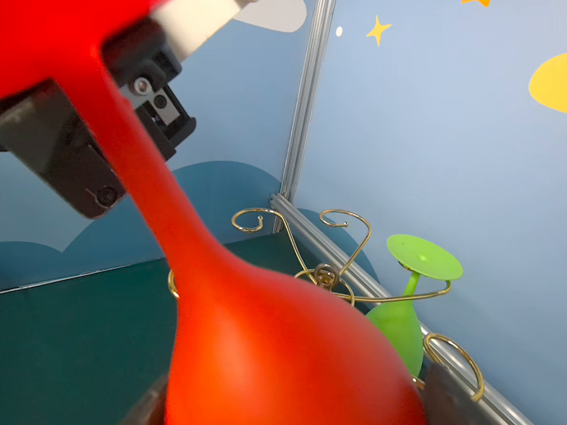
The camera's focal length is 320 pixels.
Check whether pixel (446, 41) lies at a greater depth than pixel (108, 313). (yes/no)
No.
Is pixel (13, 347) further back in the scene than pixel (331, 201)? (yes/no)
No.
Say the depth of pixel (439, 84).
About 551 millimeters.
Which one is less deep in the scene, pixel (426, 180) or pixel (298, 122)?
Pixel (426, 180).
